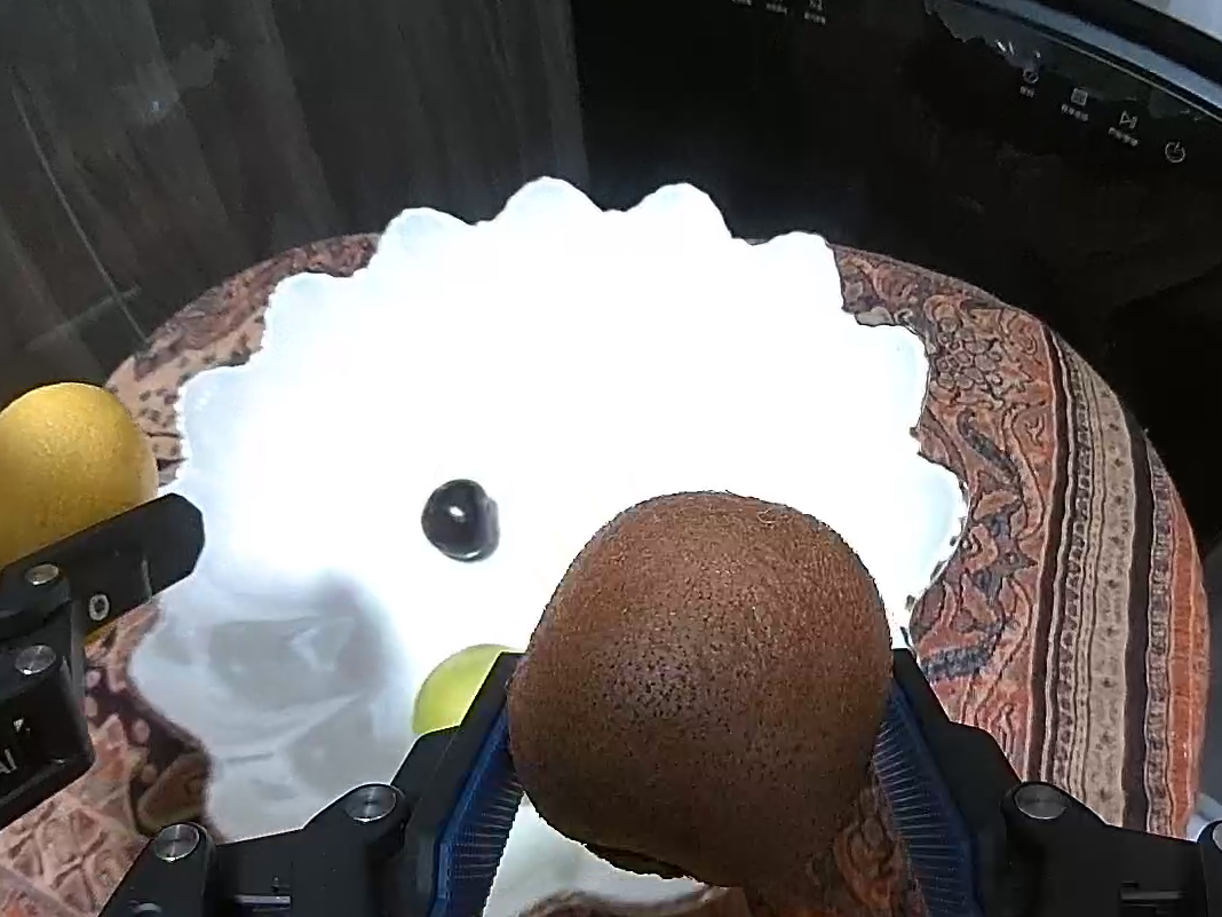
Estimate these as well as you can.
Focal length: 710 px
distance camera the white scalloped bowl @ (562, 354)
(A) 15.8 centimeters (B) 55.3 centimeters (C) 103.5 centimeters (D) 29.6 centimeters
(D) 29.6 centimeters
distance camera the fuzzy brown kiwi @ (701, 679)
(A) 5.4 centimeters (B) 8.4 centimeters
(B) 8.4 centimeters
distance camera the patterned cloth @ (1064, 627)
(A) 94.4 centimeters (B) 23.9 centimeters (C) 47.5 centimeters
(B) 23.9 centimeters
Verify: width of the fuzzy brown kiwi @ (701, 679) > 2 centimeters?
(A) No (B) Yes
(B) Yes
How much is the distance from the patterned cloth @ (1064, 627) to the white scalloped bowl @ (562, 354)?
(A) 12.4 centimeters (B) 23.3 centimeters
(B) 23.3 centimeters
